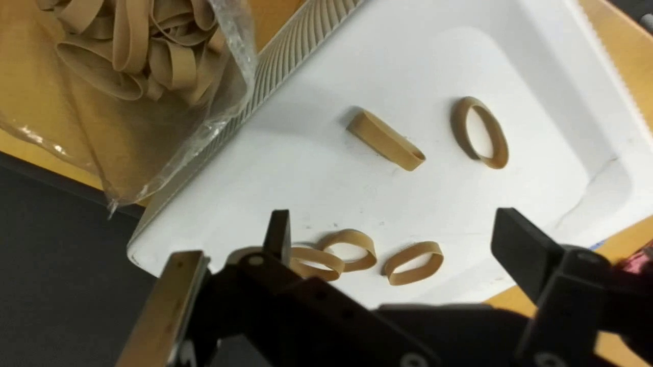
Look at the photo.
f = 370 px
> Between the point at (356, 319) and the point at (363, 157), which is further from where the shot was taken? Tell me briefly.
The point at (363, 157) is deeper.
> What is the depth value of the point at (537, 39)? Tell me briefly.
The point at (537, 39) sits about 0.217 m away.
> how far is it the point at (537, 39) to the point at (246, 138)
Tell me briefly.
Somewhere around 0.189 m.
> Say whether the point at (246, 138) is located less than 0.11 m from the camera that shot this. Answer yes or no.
no
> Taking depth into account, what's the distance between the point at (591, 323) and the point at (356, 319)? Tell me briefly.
It comes to 0.049 m.
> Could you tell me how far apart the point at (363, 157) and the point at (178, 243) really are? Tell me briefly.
About 0.173 m.
